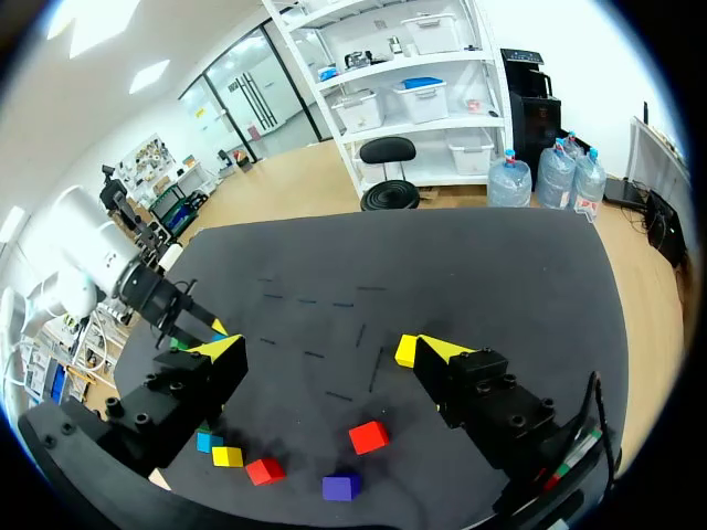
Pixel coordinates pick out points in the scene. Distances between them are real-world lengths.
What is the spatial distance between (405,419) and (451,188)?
165.4 centimetres

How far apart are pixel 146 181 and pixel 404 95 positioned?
15.107ft

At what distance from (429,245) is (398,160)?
3.025 feet

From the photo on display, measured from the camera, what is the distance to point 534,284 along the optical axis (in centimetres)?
23.0

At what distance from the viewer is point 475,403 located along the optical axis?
0.169 feet

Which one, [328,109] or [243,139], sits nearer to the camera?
[328,109]

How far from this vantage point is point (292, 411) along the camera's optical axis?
0.252 m

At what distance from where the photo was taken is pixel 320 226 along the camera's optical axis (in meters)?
0.498

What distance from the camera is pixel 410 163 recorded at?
1.585 metres

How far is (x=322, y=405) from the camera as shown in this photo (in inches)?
9.68

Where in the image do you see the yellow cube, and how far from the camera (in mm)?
(408, 349), 232 mm

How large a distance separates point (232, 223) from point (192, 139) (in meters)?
2.991

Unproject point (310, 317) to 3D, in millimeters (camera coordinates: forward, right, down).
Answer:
(348, -42, 92)

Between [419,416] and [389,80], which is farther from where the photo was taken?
[389,80]

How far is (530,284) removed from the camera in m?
0.233

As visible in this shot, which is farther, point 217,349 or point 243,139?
point 243,139

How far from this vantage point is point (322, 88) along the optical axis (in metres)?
1.197

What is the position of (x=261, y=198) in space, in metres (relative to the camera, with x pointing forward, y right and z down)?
(2.865, -1.008, -0.776)
